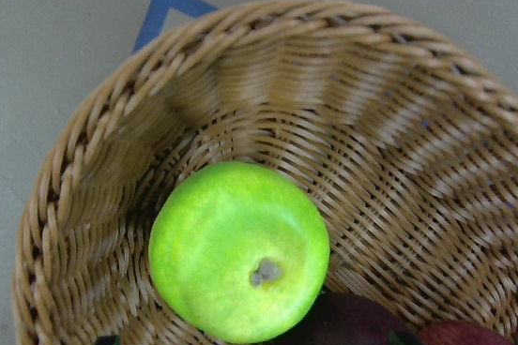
width across the apple near (239, 247) ... 8 cm.
the apple near (239, 247) depth ... 18 cm.
